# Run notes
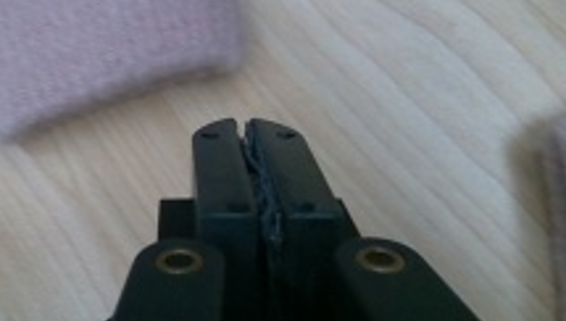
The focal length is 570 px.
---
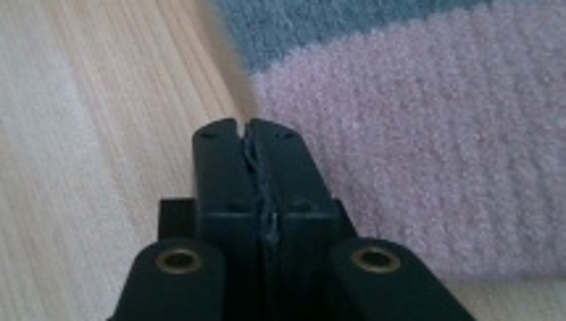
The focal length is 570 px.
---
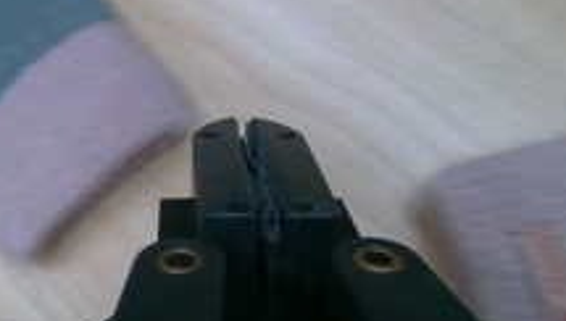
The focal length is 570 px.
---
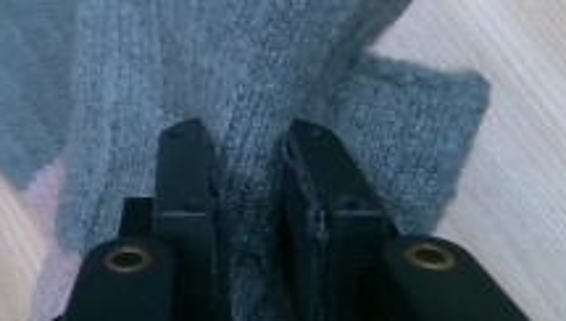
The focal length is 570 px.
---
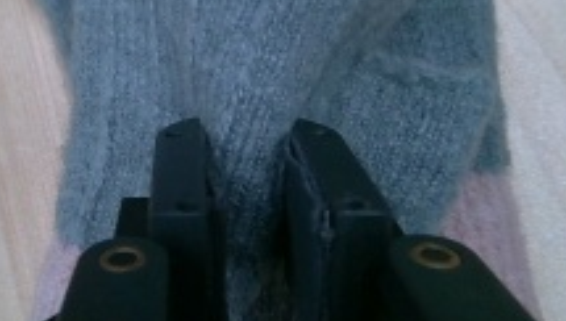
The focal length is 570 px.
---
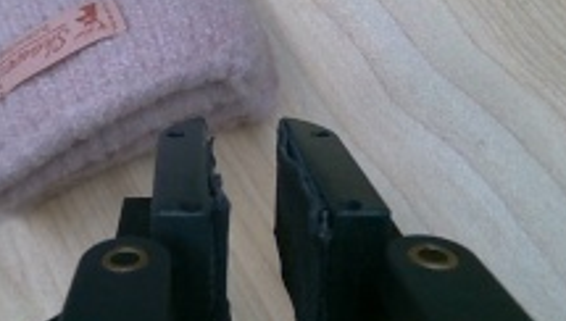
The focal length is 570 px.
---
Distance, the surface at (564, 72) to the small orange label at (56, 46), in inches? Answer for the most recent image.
5.0
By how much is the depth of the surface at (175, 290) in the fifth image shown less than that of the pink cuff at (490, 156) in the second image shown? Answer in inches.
1.5
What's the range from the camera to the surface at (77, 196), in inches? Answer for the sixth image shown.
5.6
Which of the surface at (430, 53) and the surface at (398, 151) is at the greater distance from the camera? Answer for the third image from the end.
surface at (430, 53)
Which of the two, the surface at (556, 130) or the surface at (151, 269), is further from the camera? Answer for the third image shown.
surface at (556, 130)
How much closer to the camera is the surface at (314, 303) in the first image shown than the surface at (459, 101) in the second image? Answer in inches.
1.4
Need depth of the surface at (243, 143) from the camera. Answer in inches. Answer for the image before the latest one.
3.6
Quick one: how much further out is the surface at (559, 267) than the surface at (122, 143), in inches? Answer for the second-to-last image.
1.8
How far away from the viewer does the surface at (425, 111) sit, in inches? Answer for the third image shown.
7.9
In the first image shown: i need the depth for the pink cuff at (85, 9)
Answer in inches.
6.0
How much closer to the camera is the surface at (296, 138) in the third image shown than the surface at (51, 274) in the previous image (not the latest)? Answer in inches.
1.9
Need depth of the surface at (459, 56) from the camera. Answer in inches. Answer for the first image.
6.9
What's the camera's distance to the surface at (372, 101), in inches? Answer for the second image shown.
4.6
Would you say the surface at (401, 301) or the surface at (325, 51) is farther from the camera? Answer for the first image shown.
surface at (325, 51)
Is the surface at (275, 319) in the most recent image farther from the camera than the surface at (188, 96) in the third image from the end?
Yes.
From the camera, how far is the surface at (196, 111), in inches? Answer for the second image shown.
5.2
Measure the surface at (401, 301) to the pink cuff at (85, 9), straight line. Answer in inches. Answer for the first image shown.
4.9
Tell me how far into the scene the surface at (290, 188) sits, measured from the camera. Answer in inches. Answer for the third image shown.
3.2
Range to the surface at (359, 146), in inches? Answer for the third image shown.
7.8
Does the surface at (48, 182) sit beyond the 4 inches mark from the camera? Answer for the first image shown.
Yes.
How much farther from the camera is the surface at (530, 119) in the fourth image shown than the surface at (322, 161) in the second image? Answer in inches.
4.3
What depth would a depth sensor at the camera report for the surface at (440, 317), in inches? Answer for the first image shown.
2.5
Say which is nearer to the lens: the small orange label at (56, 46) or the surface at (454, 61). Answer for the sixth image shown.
small orange label at (56, 46)
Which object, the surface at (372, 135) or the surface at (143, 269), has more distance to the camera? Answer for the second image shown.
surface at (372, 135)
